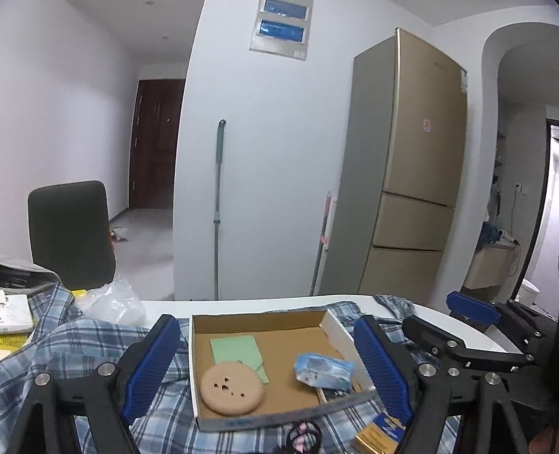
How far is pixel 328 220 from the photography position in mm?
1556

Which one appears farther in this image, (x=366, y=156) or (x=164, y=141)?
(x=164, y=141)

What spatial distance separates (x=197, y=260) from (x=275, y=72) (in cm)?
119.6

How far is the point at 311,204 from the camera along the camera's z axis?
59.13 inches

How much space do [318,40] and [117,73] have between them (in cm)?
266.6

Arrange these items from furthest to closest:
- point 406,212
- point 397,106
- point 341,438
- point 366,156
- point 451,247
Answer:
point 451,247
point 366,156
point 406,212
point 397,106
point 341,438

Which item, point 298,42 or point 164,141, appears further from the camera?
point 164,141

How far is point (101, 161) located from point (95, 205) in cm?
230.9

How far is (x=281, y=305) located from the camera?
513 millimetres

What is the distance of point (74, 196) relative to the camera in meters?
0.70

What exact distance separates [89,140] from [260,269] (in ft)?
7.65

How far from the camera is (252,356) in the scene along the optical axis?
33.7cm

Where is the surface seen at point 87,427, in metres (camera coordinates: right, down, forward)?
(-0.199, 0.204, 0.140)

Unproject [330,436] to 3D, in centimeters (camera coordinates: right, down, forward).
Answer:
(6.7, 25.0, 22.3)

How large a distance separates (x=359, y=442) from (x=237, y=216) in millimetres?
1303

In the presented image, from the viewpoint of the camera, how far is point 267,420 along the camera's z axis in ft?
0.73

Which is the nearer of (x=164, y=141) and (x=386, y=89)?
(x=386, y=89)

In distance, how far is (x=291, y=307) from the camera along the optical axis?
512 millimetres

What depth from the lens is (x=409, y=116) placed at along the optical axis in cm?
94.4

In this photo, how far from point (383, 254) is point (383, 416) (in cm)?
96.3

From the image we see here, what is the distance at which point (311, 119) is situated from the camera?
1.36 metres

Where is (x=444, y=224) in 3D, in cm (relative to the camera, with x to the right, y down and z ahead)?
(88.8, -3.3, 115.6)

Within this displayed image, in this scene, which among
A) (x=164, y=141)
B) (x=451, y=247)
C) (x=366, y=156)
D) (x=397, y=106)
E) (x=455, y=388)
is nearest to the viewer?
(x=455, y=388)
